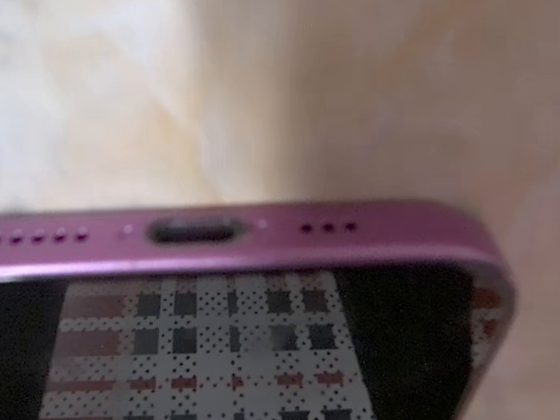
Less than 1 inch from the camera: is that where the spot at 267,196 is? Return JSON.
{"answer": false}

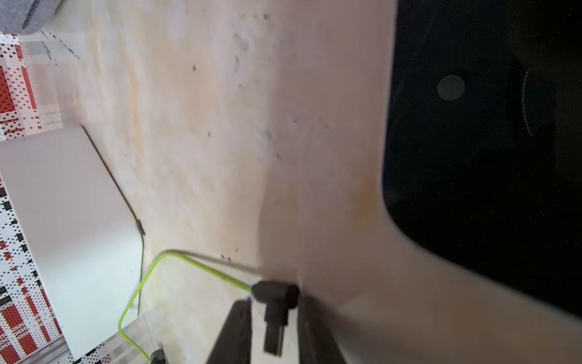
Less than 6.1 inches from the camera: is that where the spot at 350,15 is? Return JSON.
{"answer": true}

